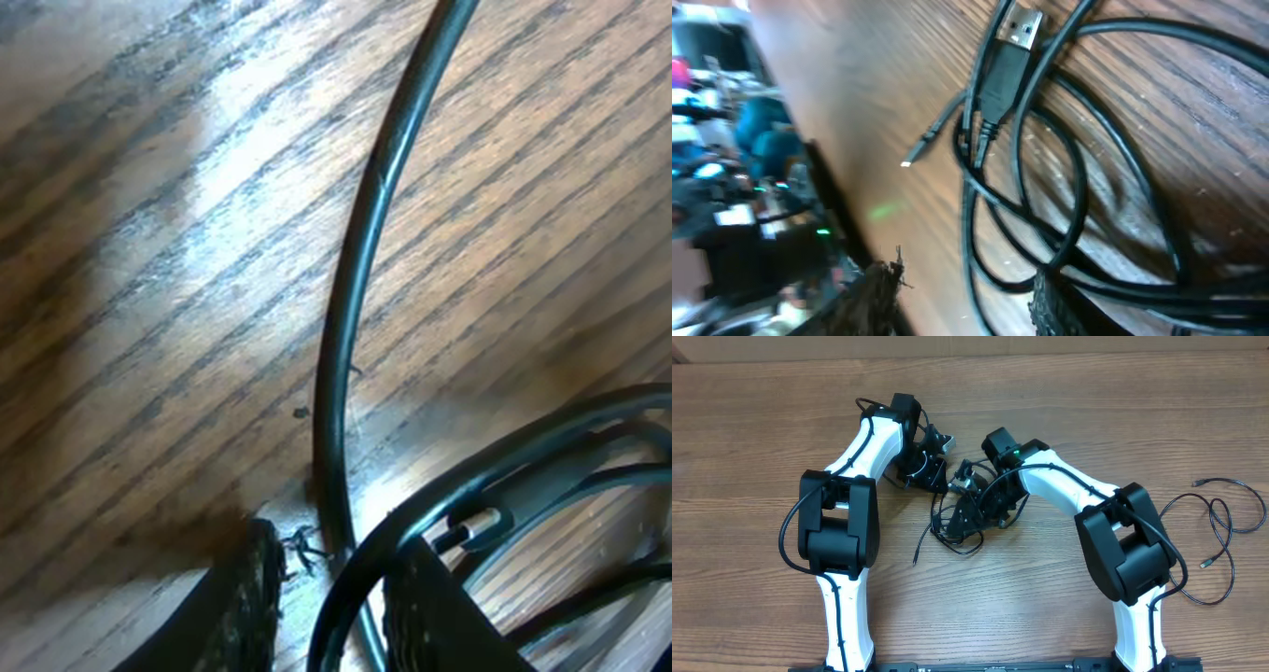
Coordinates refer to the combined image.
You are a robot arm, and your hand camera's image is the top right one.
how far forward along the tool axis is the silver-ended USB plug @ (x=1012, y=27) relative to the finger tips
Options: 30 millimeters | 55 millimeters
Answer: 55 millimeters
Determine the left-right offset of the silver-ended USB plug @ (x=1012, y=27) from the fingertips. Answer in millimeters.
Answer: 17 millimeters right
